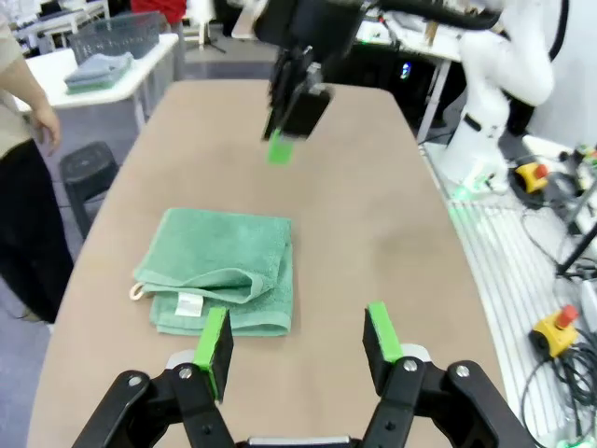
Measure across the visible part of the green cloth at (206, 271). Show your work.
Real size ≈ 20.8 cm
Endpoints: (135, 271), (291, 273)
Size in the image = √((291 - 135)² + (273 - 271)²) = 156 px
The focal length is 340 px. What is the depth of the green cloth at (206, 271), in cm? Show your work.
Distance = focal length × real size / size in the image = 340 × 20.8 / 156 = 45.3 cm
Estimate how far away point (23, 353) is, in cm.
109.1
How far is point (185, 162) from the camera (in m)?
0.594
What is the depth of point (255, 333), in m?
0.391
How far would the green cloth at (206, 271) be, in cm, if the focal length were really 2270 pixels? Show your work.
Distance = focal length × real size / size in the image = 2270 × 20.8 / 156 = 302.7 cm
